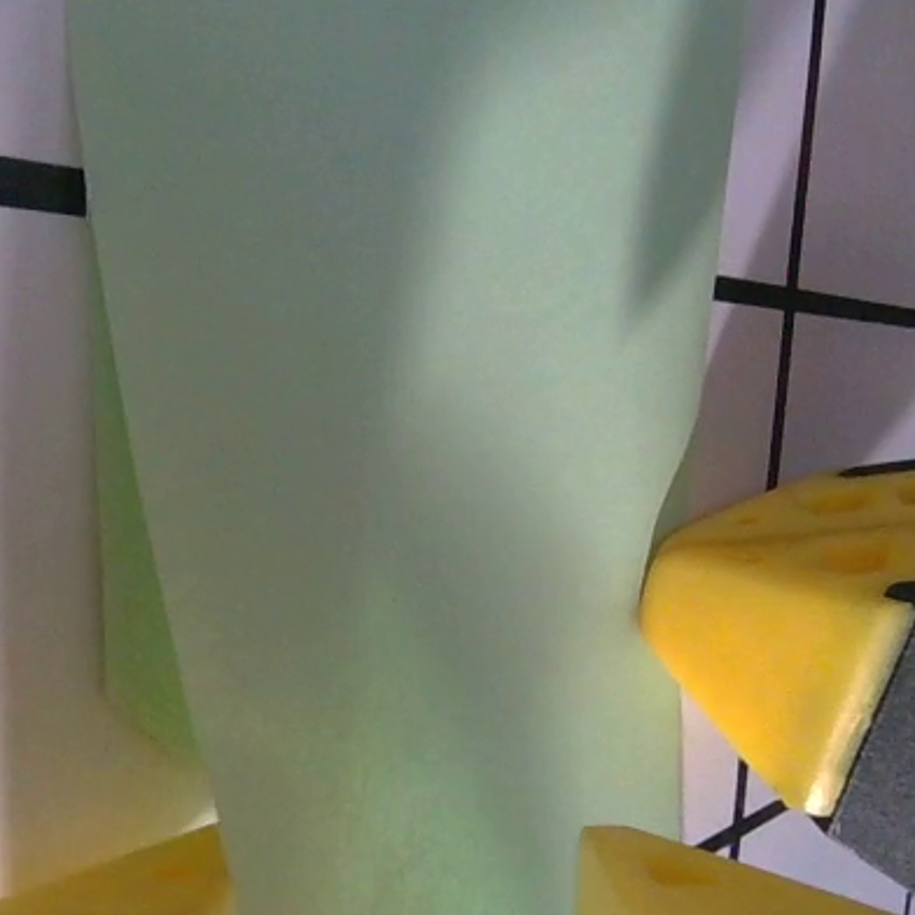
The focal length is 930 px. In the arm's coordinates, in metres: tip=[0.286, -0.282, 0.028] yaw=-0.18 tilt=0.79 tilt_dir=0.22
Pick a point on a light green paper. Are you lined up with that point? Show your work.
Light green paper: at (402, 206)
Spot straight below the gripper: (320, 811)
Error right in the picture ≈ 0.013 m
Error up in the picture ≈ 0.067 m
Picture right, in the arm's axes = (cos(yaw), sin(yaw)) = (cos(-0.18), sin(-0.18)) = (0.984, -0.179)
Picture up, in the arm's axes = (-sin(yaw), cos(yaw)) = (0.179, 0.984)
Move = error right · picture right + error up · picture up = 0.013 · (0.984, -0.179) + 0.067 · (0.179, 0.984) = (0.025, 0.064) m
Goal = tip + move = (0.286, -0.282) + (0.025, 0.064) = (0.311, -0.218) m
Distance to move = √(0.025² + 0.064²) = 0.069 m
Lined up (within 0.02 m)? 0.069 ≥ 0.02, so no
